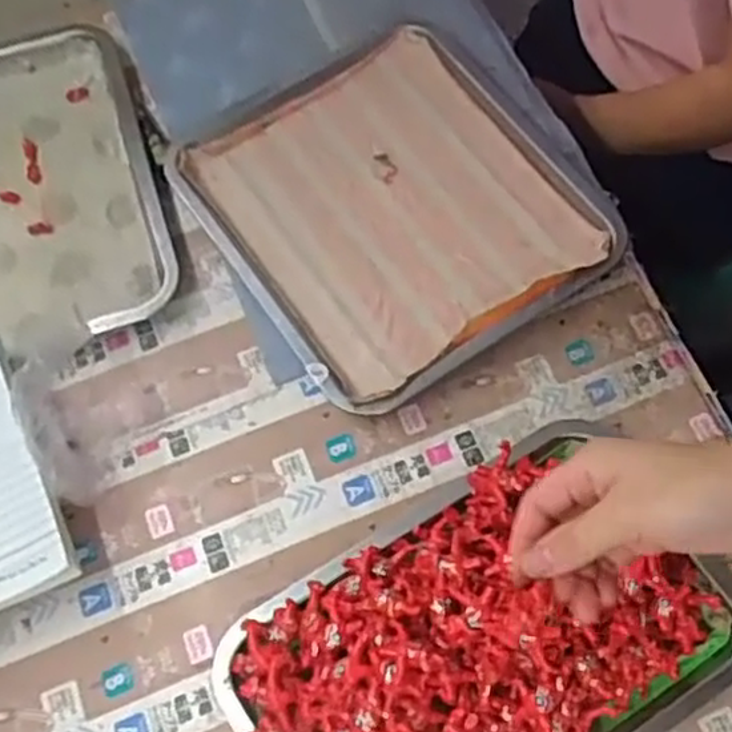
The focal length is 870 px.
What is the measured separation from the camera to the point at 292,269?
723 millimetres

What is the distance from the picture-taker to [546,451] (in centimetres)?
59.4

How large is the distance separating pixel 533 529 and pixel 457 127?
486mm

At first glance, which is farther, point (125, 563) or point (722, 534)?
point (125, 563)

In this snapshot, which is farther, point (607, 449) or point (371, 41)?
point (371, 41)

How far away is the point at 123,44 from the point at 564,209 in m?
0.44

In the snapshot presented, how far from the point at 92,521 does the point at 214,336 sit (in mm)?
166

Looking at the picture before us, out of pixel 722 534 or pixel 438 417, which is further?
pixel 438 417

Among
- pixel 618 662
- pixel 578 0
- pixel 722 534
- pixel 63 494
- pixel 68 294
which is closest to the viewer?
pixel 722 534

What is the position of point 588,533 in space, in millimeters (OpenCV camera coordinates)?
(97, 72, 361)

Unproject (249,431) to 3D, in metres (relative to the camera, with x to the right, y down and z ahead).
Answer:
(-0.081, 0.053, 0.672)

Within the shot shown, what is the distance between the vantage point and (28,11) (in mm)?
930

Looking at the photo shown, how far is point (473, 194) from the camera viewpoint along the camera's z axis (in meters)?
0.75

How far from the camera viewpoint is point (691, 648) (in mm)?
515

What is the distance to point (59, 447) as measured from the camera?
64.5 centimetres

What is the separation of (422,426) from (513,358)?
9.1 centimetres

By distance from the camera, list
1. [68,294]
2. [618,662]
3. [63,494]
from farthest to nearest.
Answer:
[68,294] > [63,494] > [618,662]

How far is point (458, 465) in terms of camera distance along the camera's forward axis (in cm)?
62.5

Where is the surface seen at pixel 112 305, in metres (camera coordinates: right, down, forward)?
(-0.193, -0.041, 0.757)

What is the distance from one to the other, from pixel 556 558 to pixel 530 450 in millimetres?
231

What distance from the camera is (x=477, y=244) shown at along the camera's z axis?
72.6cm

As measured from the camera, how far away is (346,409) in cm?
63.9

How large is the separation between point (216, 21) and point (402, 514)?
0.53m
